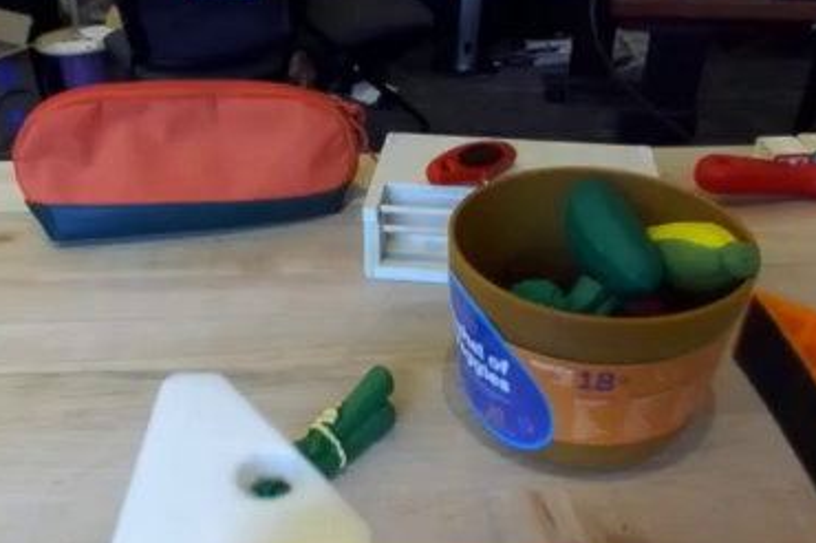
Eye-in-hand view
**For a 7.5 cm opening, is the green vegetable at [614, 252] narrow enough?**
Yes

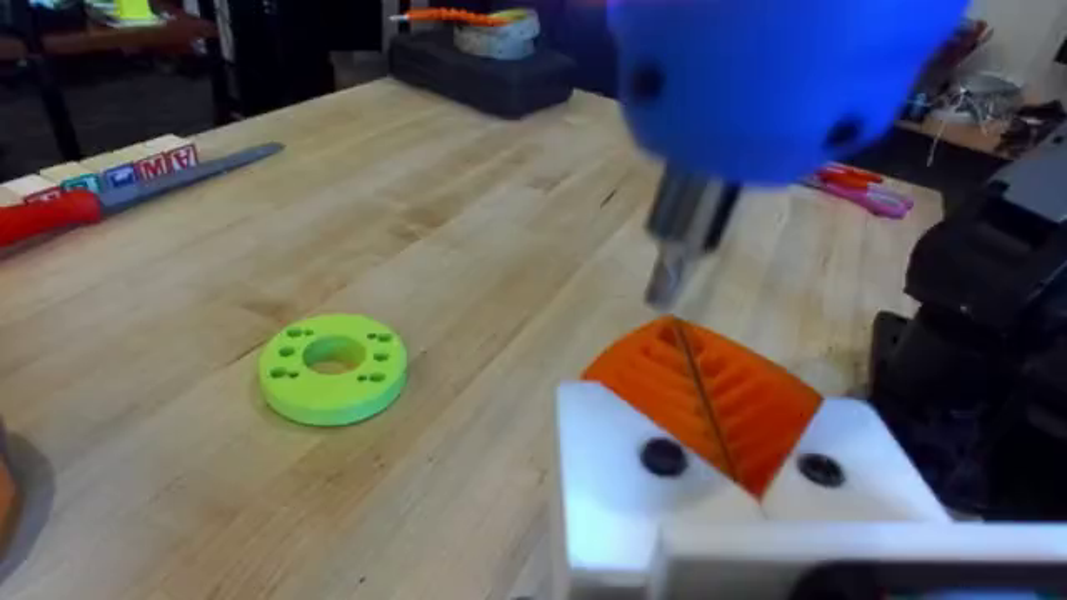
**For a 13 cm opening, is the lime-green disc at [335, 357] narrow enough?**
Yes

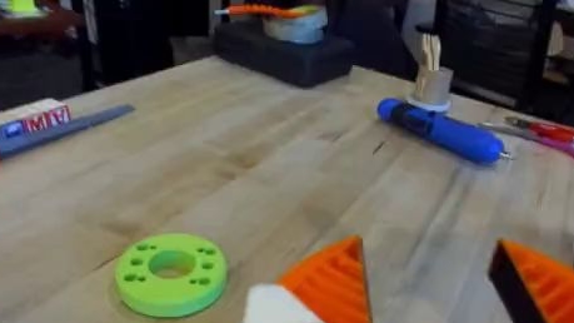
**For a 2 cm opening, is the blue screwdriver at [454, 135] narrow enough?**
No

